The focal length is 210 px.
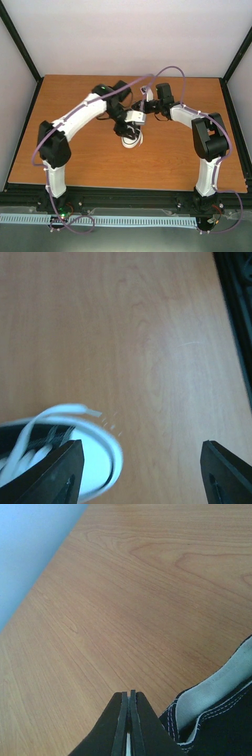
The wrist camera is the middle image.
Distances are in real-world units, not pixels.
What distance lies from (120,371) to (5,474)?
16.7 cm

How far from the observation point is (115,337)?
11.27 inches

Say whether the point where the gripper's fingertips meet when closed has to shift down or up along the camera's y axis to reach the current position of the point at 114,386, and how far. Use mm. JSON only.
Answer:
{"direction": "up", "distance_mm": 24}

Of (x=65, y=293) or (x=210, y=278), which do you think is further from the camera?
(x=210, y=278)

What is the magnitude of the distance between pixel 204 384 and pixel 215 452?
0.712 feet

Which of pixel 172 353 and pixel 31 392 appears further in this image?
pixel 172 353

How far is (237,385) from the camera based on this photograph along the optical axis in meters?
0.285

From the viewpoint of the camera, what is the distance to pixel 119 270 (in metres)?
0.306

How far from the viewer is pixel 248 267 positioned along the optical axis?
308 millimetres

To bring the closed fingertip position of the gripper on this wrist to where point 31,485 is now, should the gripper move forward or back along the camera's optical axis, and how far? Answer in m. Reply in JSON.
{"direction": "back", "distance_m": 0.035}

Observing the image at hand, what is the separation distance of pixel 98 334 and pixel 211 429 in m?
0.201

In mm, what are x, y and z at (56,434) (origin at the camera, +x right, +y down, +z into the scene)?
(-75, 62, 229)

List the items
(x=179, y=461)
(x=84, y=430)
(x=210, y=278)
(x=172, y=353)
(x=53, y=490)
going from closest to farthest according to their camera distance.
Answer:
1. (x=53, y=490)
2. (x=84, y=430)
3. (x=179, y=461)
4. (x=172, y=353)
5. (x=210, y=278)

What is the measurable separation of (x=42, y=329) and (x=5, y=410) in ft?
0.371

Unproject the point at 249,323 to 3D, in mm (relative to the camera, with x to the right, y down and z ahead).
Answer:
(191, -84, 302)

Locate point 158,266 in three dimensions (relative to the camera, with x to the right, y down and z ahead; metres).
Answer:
(0.051, -0.172, 0.312)

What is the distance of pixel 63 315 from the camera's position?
0.287m

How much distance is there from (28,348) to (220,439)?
282 mm

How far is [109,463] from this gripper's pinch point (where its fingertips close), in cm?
13.8

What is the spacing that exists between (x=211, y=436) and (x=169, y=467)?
0.230ft

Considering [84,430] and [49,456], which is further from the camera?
[84,430]

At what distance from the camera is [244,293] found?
31.1 centimetres

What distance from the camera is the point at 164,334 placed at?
0.292 meters

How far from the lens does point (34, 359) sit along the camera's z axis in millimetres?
273

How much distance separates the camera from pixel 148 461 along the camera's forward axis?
258 millimetres

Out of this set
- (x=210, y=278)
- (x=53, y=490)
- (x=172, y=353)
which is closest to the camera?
(x=53, y=490)

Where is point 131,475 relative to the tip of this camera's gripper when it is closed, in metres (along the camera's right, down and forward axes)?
(-0.001, 0.087, 0.159)
